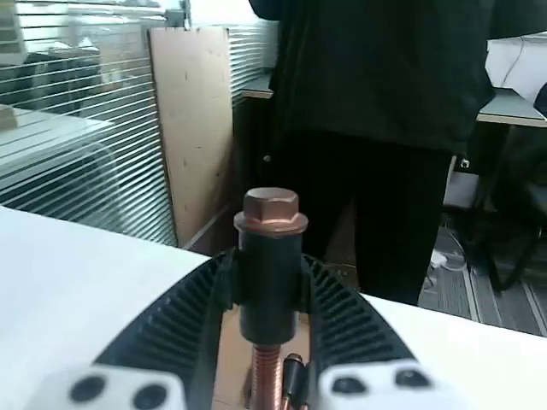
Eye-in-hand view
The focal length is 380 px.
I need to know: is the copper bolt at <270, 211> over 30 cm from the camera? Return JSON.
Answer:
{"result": false}
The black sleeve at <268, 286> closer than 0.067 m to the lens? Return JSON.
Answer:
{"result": false}
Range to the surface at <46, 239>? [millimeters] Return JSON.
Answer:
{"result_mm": 574}
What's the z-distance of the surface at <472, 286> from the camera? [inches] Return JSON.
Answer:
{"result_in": 62.5}
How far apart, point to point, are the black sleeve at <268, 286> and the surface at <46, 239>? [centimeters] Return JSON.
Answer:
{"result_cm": 56.1}
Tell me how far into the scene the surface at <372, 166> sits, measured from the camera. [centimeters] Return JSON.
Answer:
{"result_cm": 80.4}
